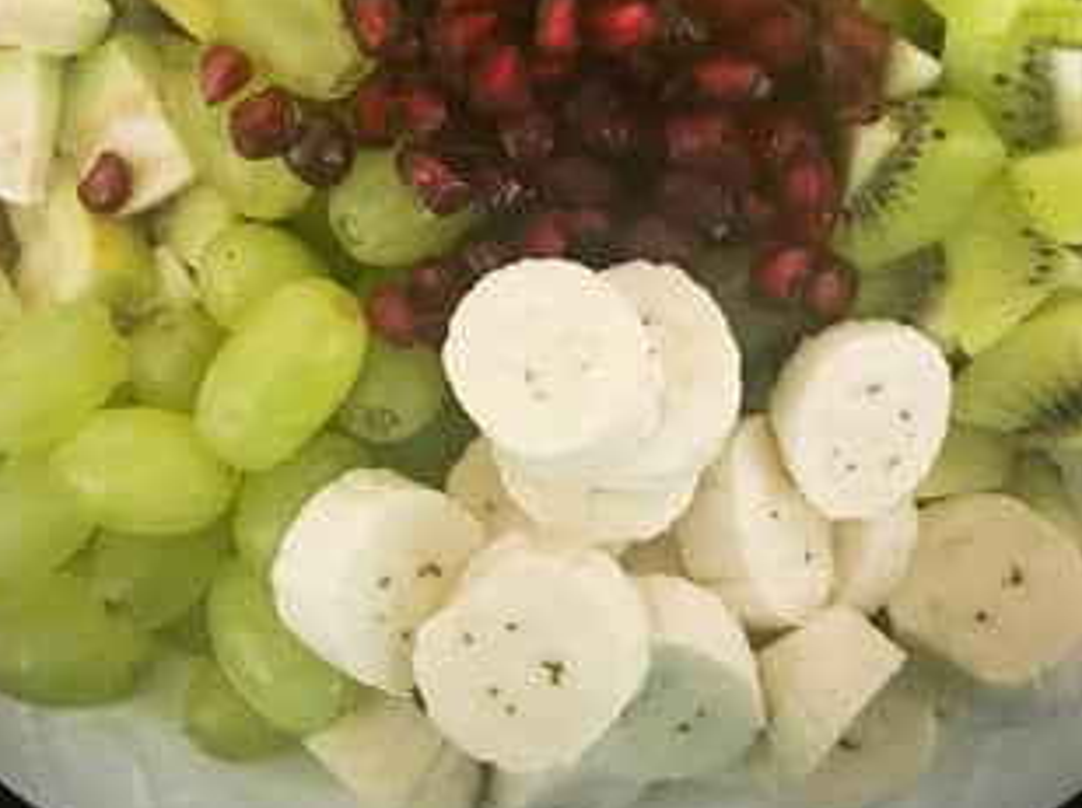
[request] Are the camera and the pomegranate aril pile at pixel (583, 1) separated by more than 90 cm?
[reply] No
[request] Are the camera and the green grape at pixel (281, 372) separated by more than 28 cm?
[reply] Yes
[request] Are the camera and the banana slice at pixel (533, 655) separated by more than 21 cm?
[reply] Yes
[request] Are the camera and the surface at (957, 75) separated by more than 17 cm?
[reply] Yes
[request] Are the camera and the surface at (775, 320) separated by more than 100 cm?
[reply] No
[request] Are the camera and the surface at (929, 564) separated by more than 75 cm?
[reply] No
